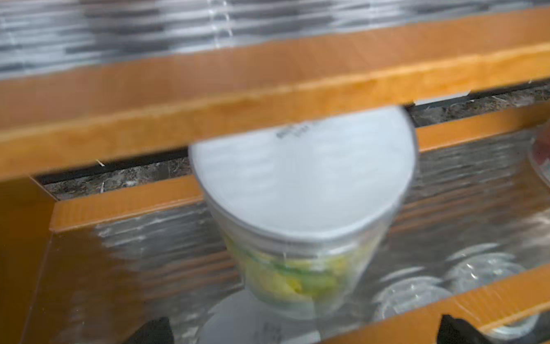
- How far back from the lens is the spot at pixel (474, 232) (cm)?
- 17.7 centimetres
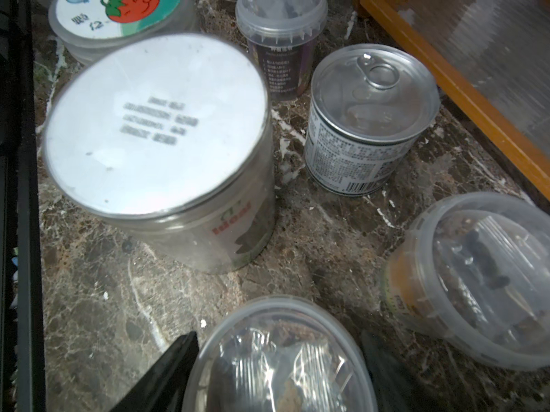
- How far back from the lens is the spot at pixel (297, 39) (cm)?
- 16.8 centimetres
